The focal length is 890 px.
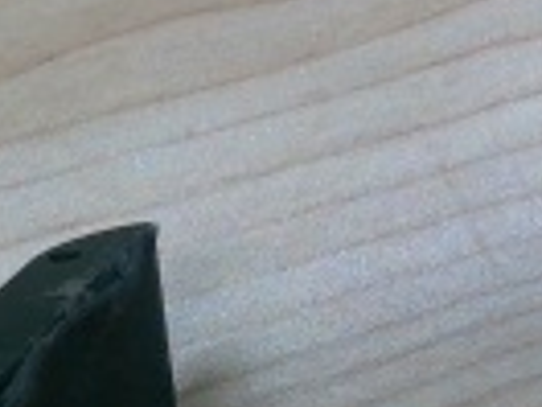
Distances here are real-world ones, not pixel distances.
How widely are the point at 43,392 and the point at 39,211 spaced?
0.182ft

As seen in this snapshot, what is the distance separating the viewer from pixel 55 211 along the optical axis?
0.120 metres

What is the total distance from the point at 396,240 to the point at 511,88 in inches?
1.11

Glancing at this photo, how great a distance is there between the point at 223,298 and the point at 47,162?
0.031 m

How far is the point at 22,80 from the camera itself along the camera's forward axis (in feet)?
0.433

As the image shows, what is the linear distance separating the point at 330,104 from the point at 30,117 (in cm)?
4.0

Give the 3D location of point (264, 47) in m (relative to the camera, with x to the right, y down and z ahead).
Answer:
(0.000, -0.021, 0.129)

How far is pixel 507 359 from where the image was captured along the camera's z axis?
10.0cm

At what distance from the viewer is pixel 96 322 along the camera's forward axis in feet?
0.253

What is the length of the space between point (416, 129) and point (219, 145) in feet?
0.085

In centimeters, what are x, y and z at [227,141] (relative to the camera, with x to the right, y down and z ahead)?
(-0.5, -0.8, 12.2)

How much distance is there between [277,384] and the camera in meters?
0.103

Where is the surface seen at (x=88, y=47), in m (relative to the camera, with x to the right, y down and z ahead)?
(-0.024, -0.021, 0.133)

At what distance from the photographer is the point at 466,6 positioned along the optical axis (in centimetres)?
12.8

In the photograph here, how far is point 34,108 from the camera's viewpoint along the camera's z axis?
129mm

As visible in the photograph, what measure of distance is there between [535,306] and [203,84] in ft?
0.179

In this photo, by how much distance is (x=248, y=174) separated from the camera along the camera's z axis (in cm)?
11.9

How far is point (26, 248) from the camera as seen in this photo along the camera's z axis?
118 mm
